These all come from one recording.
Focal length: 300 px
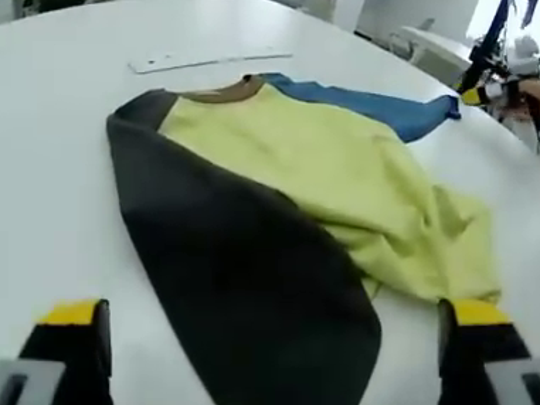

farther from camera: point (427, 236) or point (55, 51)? Point (55, 51).
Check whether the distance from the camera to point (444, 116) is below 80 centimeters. Yes.
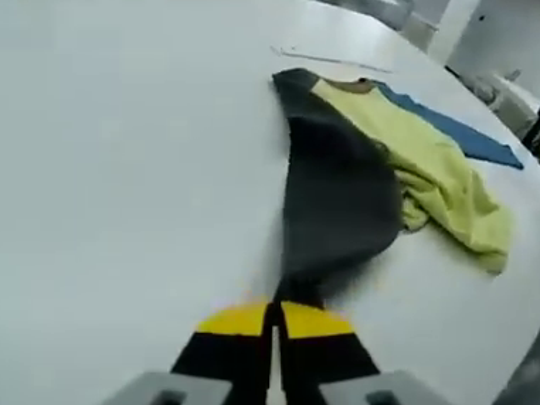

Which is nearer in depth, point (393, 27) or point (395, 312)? Point (395, 312).
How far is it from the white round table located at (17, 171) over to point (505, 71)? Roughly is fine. About 562 centimeters.
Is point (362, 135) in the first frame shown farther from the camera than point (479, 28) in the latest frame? No.
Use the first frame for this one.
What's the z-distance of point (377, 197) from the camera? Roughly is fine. About 22 centimeters.
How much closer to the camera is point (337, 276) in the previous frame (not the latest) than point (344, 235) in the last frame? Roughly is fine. 3 centimeters.
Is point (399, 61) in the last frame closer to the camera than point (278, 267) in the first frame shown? No.
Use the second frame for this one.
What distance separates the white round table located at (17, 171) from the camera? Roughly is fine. About 19 centimeters.
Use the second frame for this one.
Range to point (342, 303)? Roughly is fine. About 21 centimeters.
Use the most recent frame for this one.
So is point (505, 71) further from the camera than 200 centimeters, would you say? Yes.
